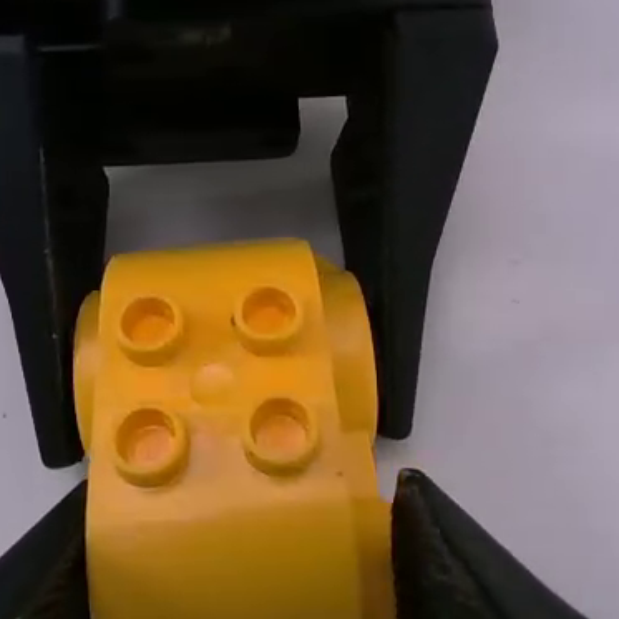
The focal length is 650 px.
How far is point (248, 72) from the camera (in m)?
0.133
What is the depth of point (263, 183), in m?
0.184
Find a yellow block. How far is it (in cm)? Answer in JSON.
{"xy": [238, 521], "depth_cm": 8.8}
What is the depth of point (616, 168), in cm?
17.9
